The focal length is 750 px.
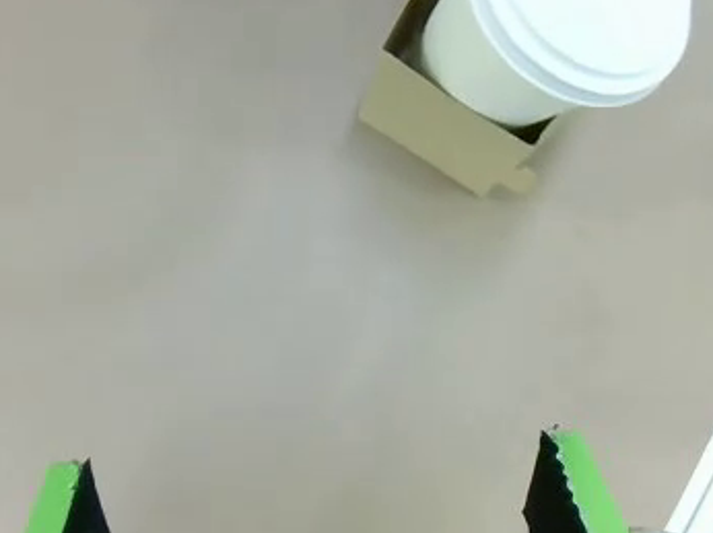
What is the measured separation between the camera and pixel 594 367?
16.07 inches

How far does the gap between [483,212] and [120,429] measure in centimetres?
22.9

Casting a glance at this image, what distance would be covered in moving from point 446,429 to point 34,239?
24.6 centimetres

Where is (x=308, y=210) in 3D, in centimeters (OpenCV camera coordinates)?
(-2.6, -3.0, 40.1)

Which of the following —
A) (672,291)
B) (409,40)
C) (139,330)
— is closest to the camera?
(409,40)

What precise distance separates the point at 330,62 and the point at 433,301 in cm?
14.6

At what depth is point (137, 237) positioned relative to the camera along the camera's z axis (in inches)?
15.28

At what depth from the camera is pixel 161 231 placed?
0.390 metres

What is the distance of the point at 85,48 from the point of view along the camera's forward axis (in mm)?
400

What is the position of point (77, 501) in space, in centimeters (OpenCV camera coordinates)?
(-4.8, 4.1, 11.9)

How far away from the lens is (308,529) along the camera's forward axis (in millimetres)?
377

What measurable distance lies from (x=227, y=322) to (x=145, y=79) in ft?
0.478

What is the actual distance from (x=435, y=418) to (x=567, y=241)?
12.5 cm

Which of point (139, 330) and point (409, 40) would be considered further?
point (139, 330)

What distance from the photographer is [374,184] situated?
1.336ft

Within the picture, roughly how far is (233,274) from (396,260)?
0.087 metres

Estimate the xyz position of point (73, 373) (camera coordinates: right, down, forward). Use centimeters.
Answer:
(-14.9, 5.7, 37.4)

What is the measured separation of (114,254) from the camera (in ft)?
1.264

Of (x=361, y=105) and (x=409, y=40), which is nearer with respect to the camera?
(x=409, y=40)

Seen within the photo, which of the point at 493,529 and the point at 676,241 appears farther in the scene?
the point at 676,241

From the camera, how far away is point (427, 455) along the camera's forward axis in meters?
0.390

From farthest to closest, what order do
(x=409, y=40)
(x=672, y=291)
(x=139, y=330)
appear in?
(x=672, y=291) → (x=139, y=330) → (x=409, y=40)

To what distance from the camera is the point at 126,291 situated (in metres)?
0.383
